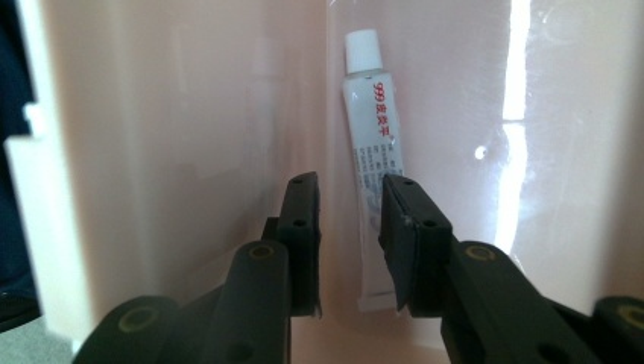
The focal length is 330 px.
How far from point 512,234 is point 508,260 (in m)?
0.095

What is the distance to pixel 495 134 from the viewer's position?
14.4cm

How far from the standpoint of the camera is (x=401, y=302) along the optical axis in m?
0.084

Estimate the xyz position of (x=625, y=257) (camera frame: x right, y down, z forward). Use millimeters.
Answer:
(130, 32, 140)

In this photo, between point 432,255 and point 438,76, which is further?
point 438,76

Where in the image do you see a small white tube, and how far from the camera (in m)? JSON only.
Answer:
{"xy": [372, 160], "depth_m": 0.144}

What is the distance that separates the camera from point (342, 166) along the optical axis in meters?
0.164

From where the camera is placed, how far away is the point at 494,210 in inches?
5.94

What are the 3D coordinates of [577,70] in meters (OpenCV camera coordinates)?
(0.103, -0.045, 0.131)

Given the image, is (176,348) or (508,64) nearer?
(176,348)

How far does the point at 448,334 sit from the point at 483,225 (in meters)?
0.095

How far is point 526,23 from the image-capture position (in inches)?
5.24

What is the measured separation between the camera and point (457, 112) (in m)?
0.147

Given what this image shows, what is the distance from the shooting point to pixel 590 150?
136 millimetres

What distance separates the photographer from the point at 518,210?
14.8cm

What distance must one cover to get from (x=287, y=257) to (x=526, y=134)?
12.4cm

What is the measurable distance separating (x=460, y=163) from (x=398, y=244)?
8.1 cm

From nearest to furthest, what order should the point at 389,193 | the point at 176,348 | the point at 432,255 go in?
1. the point at 176,348
2. the point at 432,255
3. the point at 389,193
